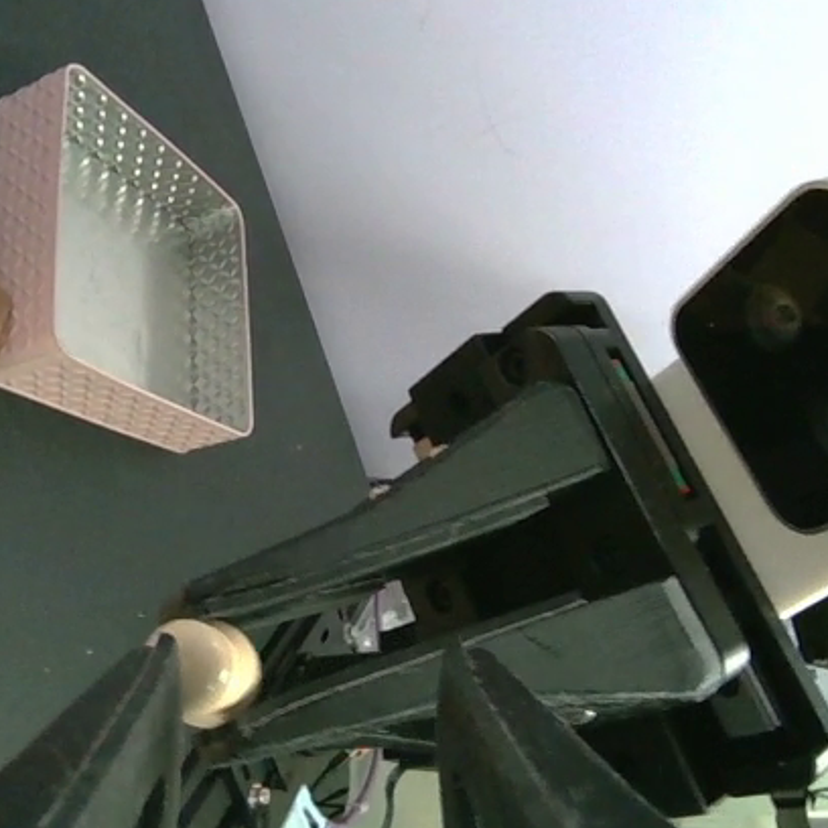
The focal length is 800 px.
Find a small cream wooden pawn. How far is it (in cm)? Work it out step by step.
Position in the image: (220, 670)
Edge pixels: (190, 619), (233, 713)
Span in pixels = √((233 − 190)² + (713 − 619)²) = 103 px
Actual span ≈ 1.4 cm
Depth = focal length × actual span / span in pixels = 800 × 1.4 / 103 = 10.9 cm
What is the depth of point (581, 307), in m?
0.165
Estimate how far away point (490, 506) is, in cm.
13.3
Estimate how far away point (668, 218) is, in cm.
66.6
